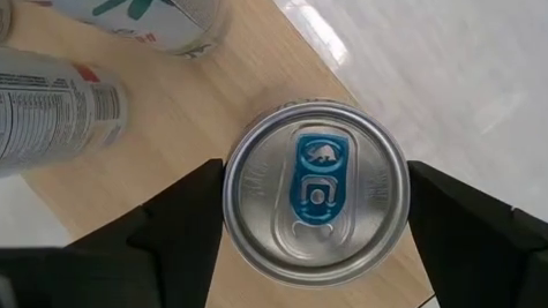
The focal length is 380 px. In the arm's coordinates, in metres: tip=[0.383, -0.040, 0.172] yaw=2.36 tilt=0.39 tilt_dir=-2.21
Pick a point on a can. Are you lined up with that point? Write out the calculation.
Can: at (316, 186)
Going straight down, the gripper lands at: (317, 176)
Error right in the image: about -0.001 m
Error up in the image: about -0.001 m
Image right, in the arm's axes = (cos(yaw), sin(yaw)) = (cos(2.36), sin(2.36)) = (-0.710, 0.704)
Image up, in the arm's axes = (-sin(yaw), cos(yaw)) = (-0.704, -0.710)
Move = error right * image right + error up * image up = -0.001 * (-0.710, 0.704) + (-0.001) * (-0.704, -0.710) = (0.001, 0.000) m
Target = tip + move = (0.383, -0.040) + (0.001, 0.000) = (0.384, -0.040) m
Distance to move = sqrt(0.001^2 + 0.000^2) = 0.001 m
Lined up (within 0.02 m)? 0.001 < 0.02, so yes
